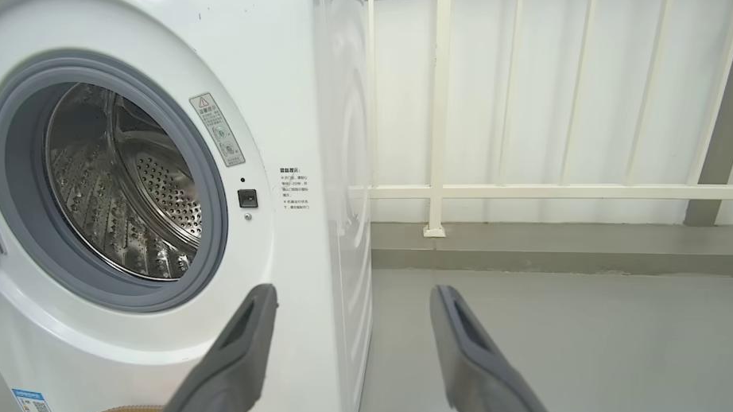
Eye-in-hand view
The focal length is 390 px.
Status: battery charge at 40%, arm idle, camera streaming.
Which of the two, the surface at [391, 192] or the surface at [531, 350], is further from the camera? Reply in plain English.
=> The more distant is the surface at [391, 192].
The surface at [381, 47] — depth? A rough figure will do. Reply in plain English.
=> Roughly 122 cm from the viewpoint.
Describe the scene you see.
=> A white front-loading washing machine stands on the left, with its round opening showing a metal drum inside. On the right, a white railing runs in front of a pale wall, above a grey ledge and a smooth grey floor. Two grey gripper fingers reach in from the bottom.
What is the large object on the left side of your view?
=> A white front-loading washing machine.
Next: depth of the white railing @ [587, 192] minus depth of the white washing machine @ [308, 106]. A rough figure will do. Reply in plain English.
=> Approximately 85 cm.
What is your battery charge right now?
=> 40%.
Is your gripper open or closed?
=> My gripper is open.
